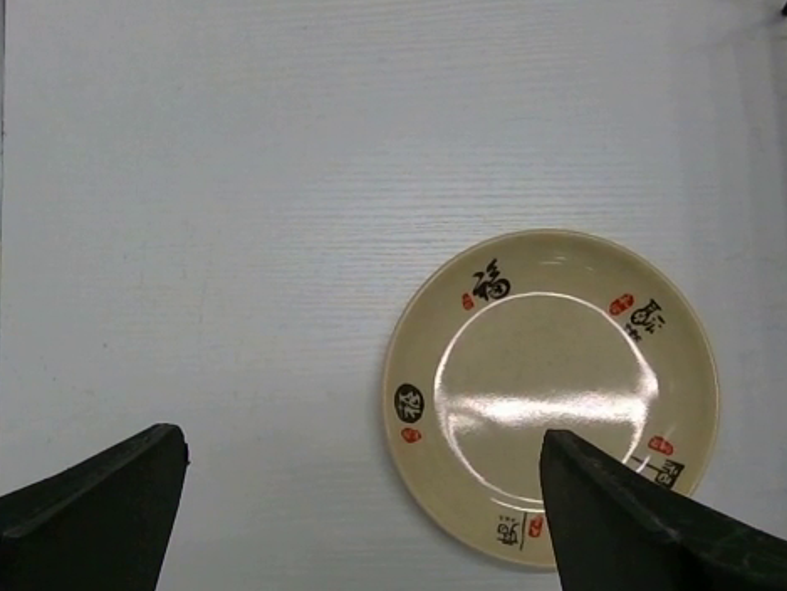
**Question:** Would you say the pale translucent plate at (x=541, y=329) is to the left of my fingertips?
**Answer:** no

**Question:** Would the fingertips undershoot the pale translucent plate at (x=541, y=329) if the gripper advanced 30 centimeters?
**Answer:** no

